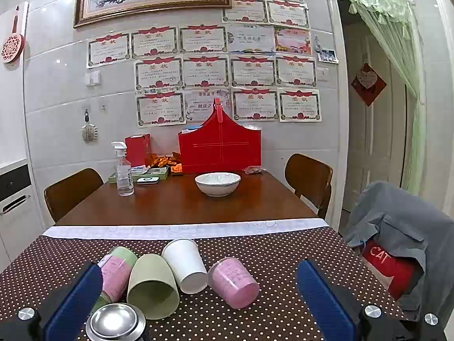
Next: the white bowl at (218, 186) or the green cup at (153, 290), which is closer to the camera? The green cup
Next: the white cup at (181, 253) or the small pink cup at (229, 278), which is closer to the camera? The small pink cup
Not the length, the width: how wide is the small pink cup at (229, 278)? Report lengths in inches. 2.3 in
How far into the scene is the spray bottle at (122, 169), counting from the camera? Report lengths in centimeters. 92.7 cm
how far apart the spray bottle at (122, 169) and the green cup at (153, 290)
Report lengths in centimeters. 64.2 cm
